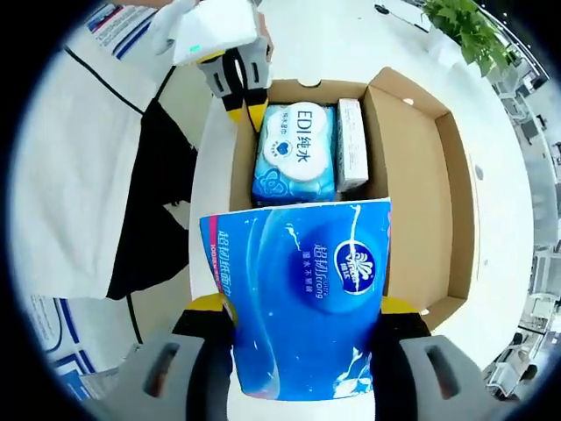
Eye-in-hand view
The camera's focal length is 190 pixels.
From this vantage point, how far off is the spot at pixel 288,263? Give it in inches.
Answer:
Roughly 2.8 inches from the viewpoint.
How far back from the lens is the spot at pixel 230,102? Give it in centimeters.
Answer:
Looks like 18.6 centimeters.
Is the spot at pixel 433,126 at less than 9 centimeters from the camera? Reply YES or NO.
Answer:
NO
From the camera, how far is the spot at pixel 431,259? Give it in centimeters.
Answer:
Depth: 18.2 centimeters.
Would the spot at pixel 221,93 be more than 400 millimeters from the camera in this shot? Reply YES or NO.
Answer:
NO
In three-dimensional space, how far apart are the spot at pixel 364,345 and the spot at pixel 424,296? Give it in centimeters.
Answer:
17.4 centimeters
